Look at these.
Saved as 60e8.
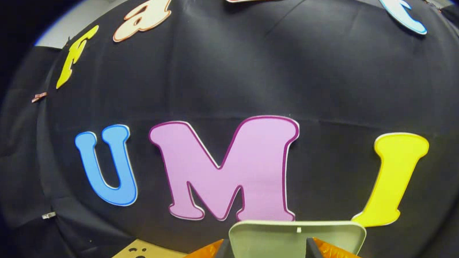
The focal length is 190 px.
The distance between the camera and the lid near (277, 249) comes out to 20cm.
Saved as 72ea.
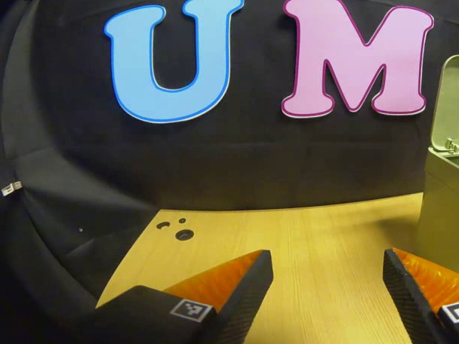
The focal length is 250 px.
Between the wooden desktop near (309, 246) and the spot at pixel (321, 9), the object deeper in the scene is the wooden desktop near (309, 246).
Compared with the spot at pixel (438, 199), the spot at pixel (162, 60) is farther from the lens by 17cm.
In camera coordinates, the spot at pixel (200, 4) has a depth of 39cm.
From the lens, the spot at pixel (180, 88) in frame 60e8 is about 39cm away.
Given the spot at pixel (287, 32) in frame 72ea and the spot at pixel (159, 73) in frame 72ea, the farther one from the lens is the spot at pixel (159, 73) in frame 72ea.
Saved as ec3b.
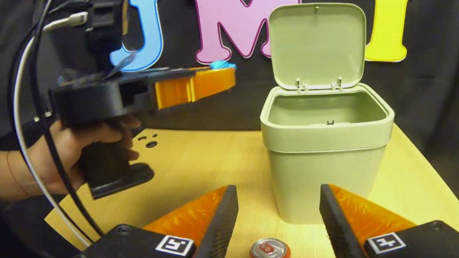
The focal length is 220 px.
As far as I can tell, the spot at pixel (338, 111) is 43cm from the camera.
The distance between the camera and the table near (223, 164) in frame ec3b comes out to 65cm.
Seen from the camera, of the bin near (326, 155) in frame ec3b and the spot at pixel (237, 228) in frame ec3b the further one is the spot at pixel (237, 228) in frame ec3b.
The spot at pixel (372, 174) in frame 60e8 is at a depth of 29cm.
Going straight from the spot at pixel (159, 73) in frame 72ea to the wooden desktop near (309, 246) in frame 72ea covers 55cm.
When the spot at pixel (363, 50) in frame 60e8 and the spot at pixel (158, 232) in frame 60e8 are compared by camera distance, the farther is the spot at pixel (158, 232) in frame 60e8.
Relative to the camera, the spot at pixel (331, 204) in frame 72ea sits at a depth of 67cm.
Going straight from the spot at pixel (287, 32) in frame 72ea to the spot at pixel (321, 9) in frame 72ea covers 9cm.
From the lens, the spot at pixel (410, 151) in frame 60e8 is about 25cm away.
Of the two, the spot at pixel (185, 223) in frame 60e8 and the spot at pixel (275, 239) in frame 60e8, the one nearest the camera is the spot at pixel (275, 239) in frame 60e8.
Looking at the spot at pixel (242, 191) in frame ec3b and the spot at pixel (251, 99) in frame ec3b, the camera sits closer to the spot at pixel (242, 191) in frame ec3b.
